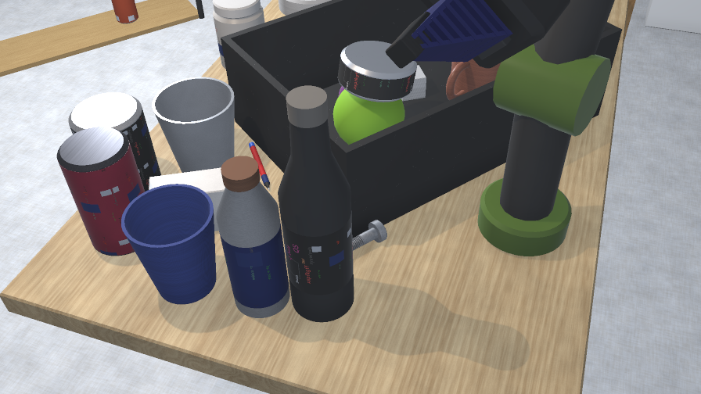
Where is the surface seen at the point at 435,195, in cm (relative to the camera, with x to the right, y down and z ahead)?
(9.3, -0.2, 74.4)

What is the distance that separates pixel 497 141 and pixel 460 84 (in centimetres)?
13.0

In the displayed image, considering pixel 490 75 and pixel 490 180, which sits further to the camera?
pixel 490 75

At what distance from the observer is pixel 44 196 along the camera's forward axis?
5.623 feet

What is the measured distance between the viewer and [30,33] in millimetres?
2302

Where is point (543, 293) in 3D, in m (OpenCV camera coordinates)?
(0.185, 0.092, 0.647)

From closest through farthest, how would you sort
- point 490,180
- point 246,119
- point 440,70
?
point 490,180
point 246,119
point 440,70

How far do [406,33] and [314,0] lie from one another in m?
0.762

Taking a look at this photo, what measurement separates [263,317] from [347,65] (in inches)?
11.03

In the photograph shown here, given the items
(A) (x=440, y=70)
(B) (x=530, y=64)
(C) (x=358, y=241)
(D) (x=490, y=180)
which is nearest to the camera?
(B) (x=530, y=64)

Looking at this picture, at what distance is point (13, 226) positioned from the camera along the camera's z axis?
1.638 m

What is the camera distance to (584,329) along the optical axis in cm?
61.6

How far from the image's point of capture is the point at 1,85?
6.874 ft

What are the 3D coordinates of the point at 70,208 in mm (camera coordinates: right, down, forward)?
(-696, 28, 1680)

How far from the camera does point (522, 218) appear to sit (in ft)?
2.198

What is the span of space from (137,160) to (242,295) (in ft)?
0.668

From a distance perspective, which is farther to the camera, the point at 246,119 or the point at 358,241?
the point at 246,119

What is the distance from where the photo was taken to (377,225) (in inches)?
27.08

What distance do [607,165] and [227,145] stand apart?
0.436m

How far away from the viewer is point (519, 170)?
635 mm

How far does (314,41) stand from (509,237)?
1.186 ft

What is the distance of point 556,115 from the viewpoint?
56.6 cm
